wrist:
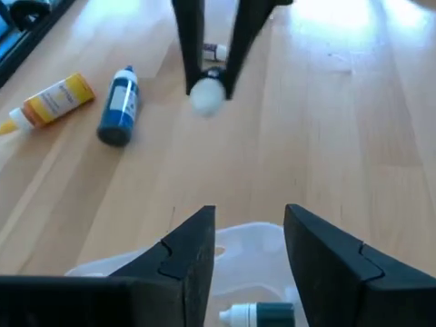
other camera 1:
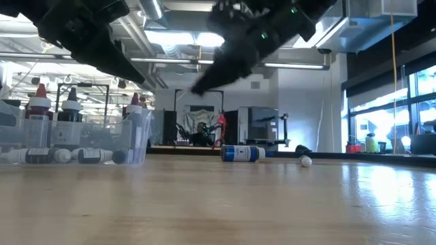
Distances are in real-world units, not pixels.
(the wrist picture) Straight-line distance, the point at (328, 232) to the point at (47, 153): 0.337m.
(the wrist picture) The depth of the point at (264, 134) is 0.300m.
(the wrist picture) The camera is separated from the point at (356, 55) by 0.350m.
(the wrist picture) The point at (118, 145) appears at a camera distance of 0.315m.
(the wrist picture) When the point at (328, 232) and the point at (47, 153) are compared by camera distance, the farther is the point at (47, 153).
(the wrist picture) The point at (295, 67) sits 0.353m from the camera.
